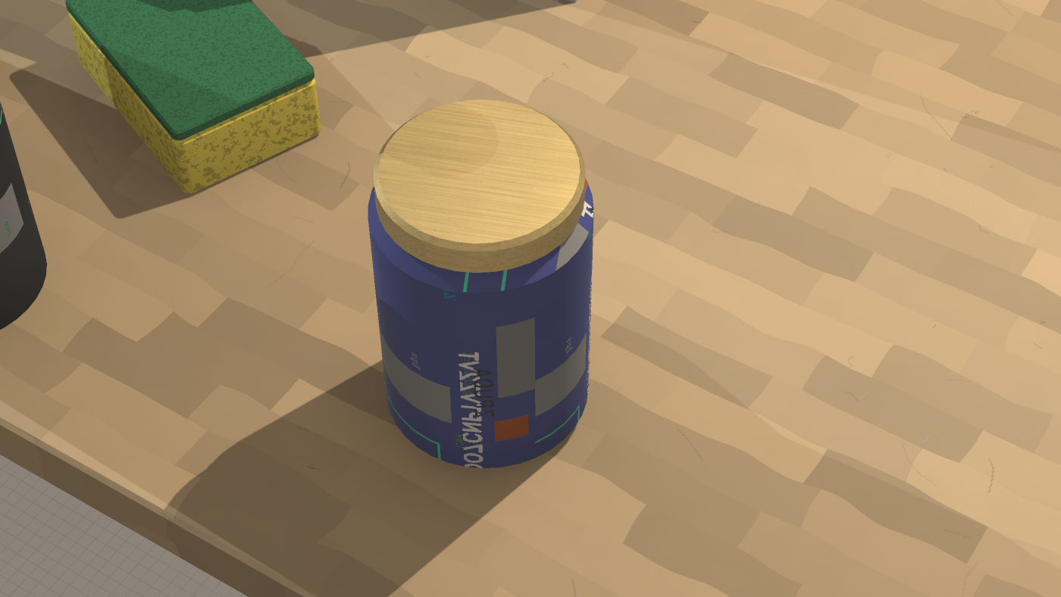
> Answer this for the image: the point at [392, 138] closer to the camera than the sponge at pixel [198, 81]?
Yes.
> Checking: how far is the jar at pixel [483, 281] from the sponge at pixel [198, 81], in cm? Roughly is fine.
24 cm.
> Range to the point at [718, 18], in cm? Roughly is fine.
94 cm.
> How do the point at [453, 287] and the point at [134, 54] compare, which is closer to the camera?
The point at [453, 287].
> is the point at [213, 72] more distant from the lens than the jar at pixel [483, 281]
Yes.
> I'd like the distance from the camera to the point at [557, 430]. Give it in cm. Roughly is fine.
75 cm.
